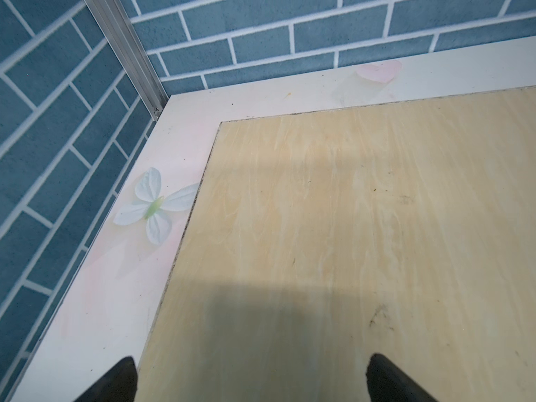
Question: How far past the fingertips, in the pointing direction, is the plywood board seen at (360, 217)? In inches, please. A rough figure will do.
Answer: Roughly 4 inches ahead of the tips.

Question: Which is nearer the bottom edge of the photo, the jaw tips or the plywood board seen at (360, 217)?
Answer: The jaw tips are closer to the bottom edge than the plywood board seen at (360, 217).

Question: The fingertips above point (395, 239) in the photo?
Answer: No.

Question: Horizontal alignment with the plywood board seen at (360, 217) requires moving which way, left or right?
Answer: For the plywood board seen at (360, 217), it's right.

